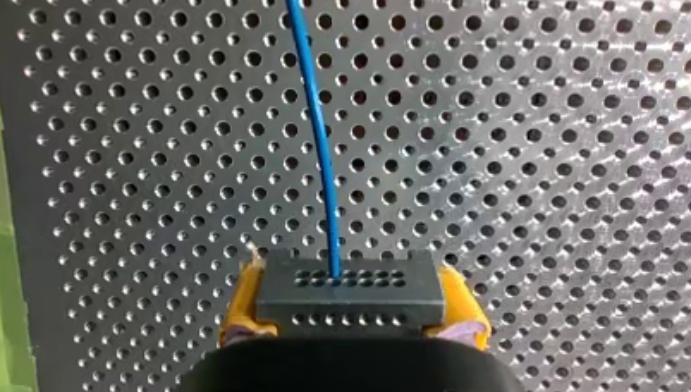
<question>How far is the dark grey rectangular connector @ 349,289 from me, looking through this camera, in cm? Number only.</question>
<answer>11.2</answer>
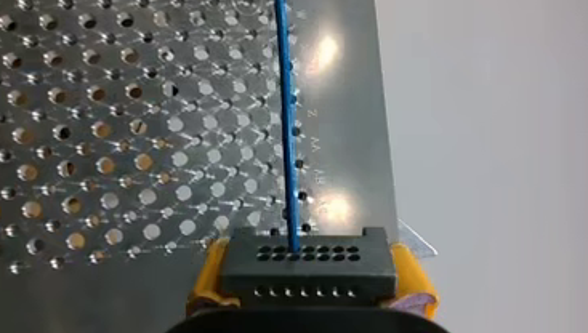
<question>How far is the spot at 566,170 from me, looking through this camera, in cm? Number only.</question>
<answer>37.6</answer>
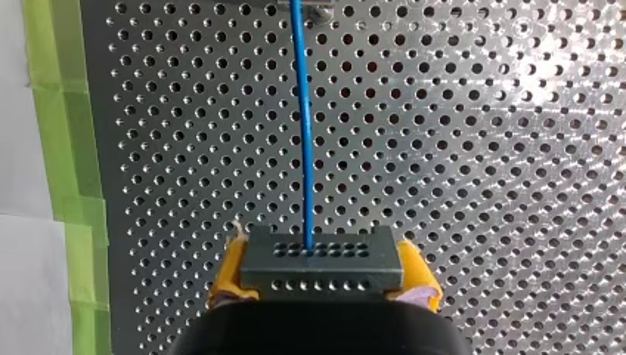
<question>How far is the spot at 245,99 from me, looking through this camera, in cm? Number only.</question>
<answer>36.5</answer>
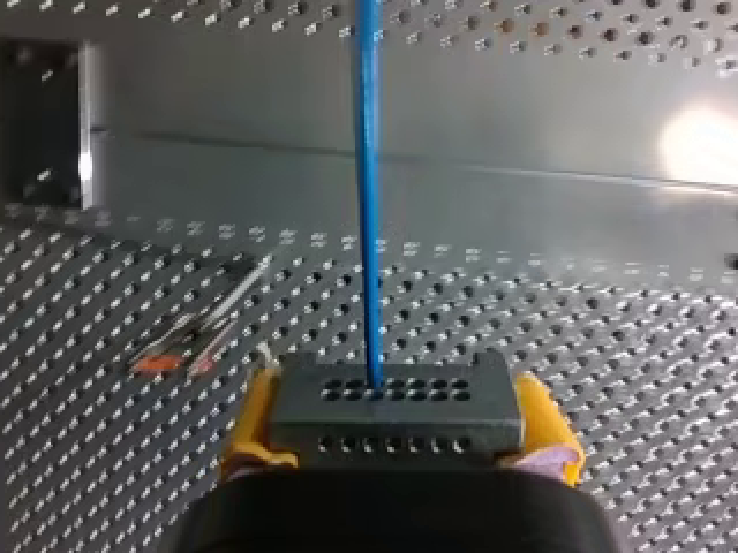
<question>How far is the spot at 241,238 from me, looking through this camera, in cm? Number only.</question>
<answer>45.1</answer>
